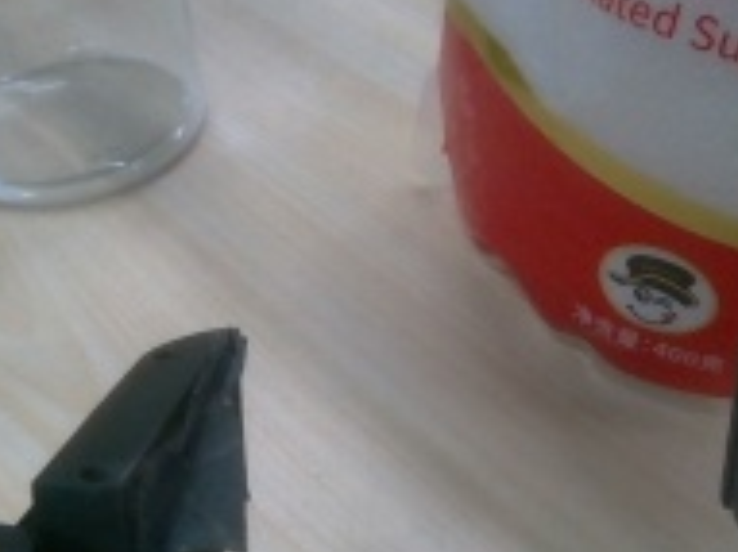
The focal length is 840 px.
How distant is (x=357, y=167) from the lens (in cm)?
23.5

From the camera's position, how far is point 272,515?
0.165m

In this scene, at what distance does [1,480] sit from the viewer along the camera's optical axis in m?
0.172

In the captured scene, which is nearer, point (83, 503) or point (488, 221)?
point (83, 503)

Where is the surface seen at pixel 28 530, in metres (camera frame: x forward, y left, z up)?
(0.067, 0.027, -0.020)

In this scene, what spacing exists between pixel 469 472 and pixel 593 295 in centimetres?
4.4

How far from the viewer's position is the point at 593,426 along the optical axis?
0.177 metres

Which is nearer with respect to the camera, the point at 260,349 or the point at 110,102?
the point at 260,349

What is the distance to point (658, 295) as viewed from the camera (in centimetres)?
15.4

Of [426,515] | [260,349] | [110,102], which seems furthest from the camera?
[110,102]

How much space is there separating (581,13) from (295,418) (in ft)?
0.325

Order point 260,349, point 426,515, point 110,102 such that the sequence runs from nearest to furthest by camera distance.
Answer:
point 426,515 < point 260,349 < point 110,102

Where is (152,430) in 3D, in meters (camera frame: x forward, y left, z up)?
(0.076, 0.019, -0.014)

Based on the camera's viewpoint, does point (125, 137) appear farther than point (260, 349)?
Yes

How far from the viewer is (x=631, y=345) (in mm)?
169

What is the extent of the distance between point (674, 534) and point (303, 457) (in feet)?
0.249

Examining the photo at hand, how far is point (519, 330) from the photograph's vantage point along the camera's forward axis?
0.195 metres

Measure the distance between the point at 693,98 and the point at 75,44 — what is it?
0.478 feet

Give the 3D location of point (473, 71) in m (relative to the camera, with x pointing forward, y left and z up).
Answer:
(0.167, -0.021, 0.040)

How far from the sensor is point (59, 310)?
0.664ft

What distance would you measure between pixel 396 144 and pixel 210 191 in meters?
0.054

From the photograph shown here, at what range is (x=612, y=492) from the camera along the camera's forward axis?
0.166 metres

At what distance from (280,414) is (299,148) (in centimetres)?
9.0
